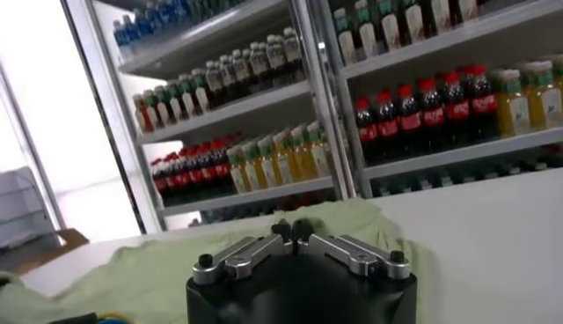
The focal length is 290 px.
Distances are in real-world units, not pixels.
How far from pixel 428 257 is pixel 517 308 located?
9.3cm

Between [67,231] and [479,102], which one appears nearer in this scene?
[479,102]

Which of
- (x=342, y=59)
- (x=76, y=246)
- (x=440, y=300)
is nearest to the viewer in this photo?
(x=440, y=300)

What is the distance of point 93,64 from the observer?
220.0 cm

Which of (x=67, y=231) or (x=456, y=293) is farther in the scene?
(x=67, y=231)

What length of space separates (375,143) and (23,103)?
3050 millimetres

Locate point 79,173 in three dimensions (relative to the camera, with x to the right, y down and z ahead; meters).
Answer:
(-1.768, 0.072, 2.495)

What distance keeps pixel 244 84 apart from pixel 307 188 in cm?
49.1

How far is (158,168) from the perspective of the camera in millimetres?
1379

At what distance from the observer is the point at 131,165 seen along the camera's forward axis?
2.27 meters

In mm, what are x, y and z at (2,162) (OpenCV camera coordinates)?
(-2577, -29, 2646)

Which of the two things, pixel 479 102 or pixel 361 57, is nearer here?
pixel 479 102

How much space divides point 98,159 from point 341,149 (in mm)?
2239

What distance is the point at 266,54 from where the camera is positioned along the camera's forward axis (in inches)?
43.88

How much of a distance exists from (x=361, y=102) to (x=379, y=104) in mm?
59

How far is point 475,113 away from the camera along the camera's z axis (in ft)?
2.94

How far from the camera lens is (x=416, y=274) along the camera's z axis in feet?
0.95

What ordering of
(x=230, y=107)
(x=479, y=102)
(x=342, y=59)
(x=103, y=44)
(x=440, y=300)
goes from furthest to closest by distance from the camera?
(x=103, y=44) > (x=230, y=107) > (x=342, y=59) > (x=479, y=102) > (x=440, y=300)

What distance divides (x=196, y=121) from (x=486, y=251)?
1145 mm

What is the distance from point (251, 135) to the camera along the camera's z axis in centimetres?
150.7

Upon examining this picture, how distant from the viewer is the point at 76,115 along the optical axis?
92.58 inches

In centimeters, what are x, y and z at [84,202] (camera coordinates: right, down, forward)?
(-176.7, 32.1, 255.0)

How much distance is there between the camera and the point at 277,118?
1443mm
